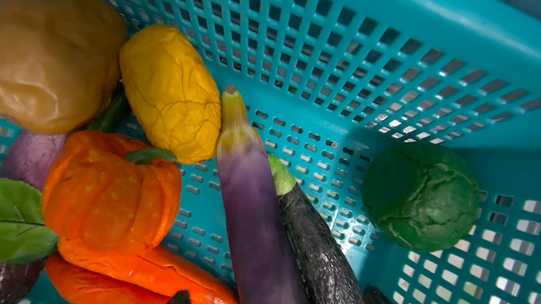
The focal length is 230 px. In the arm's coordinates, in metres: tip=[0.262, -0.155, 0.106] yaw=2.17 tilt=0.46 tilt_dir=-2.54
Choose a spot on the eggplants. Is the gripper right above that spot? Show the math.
Eggplants: at (260, 221)
Going straight down, the gripper lands at: (271, 260)
Offset right in the image ≈ -0.006 m
Offset up in the image ≈ 0.020 m
Image right, in the arm's axes = (cos(yaw), sin(yaw)) = (cos(2.17), sin(2.17)) = (-0.564, 0.826)
Image up, in the arm's axes = (-sin(yaw), cos(yaw)) = (-0.826, -0.564)
Move = offset right * image right + offset up * image up = -0.006 * (-0.564, 0.826) + 0.020 * (-0.826, -0.564) = (-0.013, -0.016) m
Target = tip + move = (0.262, -0.155) + (-0.013, -0.016) = (0.249, -0.171) m
Distance to move = sqrt((-0.013)^2 + (-0.016)^2) = 0.021 m
Lined up (within 0.02 m)? 0.021 >= 0.02, so no
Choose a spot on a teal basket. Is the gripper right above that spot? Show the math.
Teal basket: at (402, 25)
Going straight down, the gripper lands at: (271, 260)
Offset right in the image ≈ 0.049 m
Offset up in the image ≈ 0.101 m
Image right, in the arm's axes = (cos(yaw), sin(yaw)) = (cos(2.17), sin(2.17)) = (-0.564, 0.826)
Image up, in the arm's axes = (-sin(yaw), cos(yaw)) = (-0.826, -0.564)
Move = offset right * image right + offset up * image up = 0.049 * (-0.564, 0.826) + 0.101 * (-0.826, -0.564) = (-0.111, -0.016) m
Target = tip + move = (0.262, -0.155) + (-0.111, -0.016) = (0.151, -0.171) m
Distance to move = sqrt((-0.111)^2 + (-0.016)^2) = 0.112 m
Lined up (within 0.02 m)? 0.112 >= 0.02, so no
